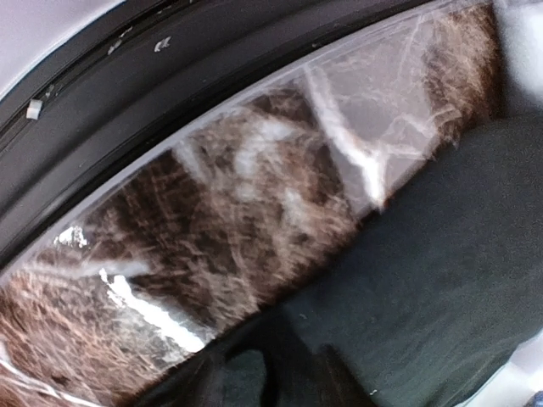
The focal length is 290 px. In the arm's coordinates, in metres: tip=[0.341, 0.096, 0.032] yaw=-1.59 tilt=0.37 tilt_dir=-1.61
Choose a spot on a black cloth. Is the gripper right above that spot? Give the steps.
Black cloth: pixel (441, 254)
Going straight down, the gripper lands at: (256, 329)
Offset right in the image ≈ 0.099 m
Offset up in the image ≈ 0.009 m
Image right, in the arm's axes = (cos(yaw), sin(yaw)) = (cos(-1.59), sin(-1.59)) = (-0.019, -1.000)
Image up, in the arm's axes = (-sin(yaw), cos(yaw)) = (1.000, -0.019)
Move = offset right × image right + offset up × image up = 0.099 × (-0.019, -1.000) + 0.009 × (1.000, -0.019) = (0.007, -0.099) m
Target = tip + move = (0.341, 0.096) + (0.007, -0.099) = (0.348, -0.003) m
Distance to move = √(0.007² + (-0.099)²) = 0.099 m
Lined up (within 0.02 m)? 0.099 ≥ 0.02, so no
